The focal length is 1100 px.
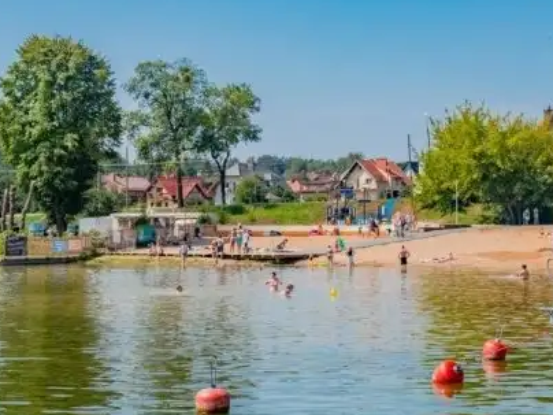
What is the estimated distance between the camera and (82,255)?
252 feet

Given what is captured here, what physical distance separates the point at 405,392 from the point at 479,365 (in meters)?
4.13

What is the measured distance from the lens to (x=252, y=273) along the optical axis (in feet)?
203

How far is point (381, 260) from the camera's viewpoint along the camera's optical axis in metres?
65.6

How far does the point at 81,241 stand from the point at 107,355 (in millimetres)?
51032

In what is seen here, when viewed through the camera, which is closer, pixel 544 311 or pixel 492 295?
pixel 544 311

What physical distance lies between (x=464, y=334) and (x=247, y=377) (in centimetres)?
932

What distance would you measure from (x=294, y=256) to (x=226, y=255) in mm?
4706

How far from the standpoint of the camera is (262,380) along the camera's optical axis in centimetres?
2354

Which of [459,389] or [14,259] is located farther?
[14,259]

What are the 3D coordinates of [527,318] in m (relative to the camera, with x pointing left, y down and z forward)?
(-8.13, 3.59, 35.04)

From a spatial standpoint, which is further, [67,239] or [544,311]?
[67,239]

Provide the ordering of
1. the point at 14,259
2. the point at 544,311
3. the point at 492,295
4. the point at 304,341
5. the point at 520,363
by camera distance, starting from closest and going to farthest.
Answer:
the point at 520,363 < the point at 304,341 < the point at 544,311 < the point at 492,295 < the point at 14,259

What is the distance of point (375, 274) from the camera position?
57.8 meters

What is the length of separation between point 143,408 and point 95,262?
54689 millimetres

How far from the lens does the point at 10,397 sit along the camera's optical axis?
21882mm

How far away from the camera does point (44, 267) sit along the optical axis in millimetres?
70416

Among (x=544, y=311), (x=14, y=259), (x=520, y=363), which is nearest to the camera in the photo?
(x=520, y=363)

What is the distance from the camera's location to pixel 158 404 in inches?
820

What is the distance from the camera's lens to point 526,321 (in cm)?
3425

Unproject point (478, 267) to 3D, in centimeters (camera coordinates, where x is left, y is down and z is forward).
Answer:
(-1115, 332, 6015)

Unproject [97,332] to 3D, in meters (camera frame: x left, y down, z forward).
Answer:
(5.32, 3.74, 33.55)

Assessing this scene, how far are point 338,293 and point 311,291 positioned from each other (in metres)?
2.22
